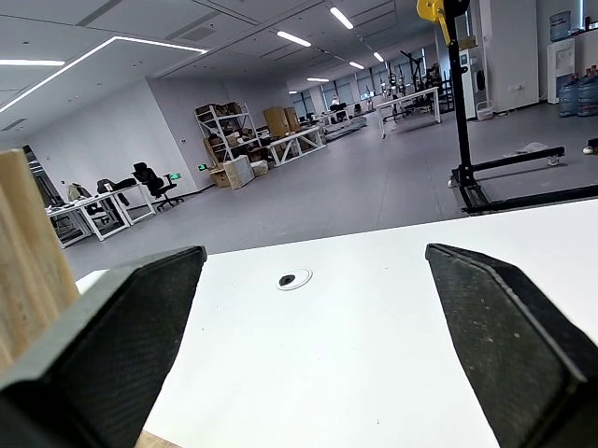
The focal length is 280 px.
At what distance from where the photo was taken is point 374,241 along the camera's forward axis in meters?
0.453

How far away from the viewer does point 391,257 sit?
15.66 inches

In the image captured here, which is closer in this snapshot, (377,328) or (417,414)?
(417,414)

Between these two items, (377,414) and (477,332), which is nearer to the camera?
(477,332)

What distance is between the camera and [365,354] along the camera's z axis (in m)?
0.266

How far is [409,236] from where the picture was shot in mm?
433

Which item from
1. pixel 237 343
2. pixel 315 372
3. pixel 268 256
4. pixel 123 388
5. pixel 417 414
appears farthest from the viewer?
pixel 268 256

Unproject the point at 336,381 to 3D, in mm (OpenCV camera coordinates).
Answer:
(24, 126, 250)

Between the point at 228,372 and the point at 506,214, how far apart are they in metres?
0.416

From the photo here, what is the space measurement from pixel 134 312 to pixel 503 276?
0.274 ft

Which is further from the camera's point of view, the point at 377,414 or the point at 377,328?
the point at 377,328

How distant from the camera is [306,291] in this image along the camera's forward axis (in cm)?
38.8

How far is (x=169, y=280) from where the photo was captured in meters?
0.079

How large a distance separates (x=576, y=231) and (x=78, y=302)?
0.443 m

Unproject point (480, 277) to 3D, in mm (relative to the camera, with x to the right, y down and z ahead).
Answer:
(41, 10, 69)

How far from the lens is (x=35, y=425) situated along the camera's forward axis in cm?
4.4

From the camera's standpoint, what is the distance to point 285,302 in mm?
379

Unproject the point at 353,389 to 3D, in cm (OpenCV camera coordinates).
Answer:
(3.7, 12.7, 23.8)

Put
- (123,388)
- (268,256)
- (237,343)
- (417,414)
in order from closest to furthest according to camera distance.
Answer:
(123,388) < (417,414) < (237,343) < (268,256)

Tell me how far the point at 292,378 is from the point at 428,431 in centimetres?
12.2

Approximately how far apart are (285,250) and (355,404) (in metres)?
0.333

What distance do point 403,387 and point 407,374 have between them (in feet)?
0.042

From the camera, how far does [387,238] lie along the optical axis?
1.472 ft
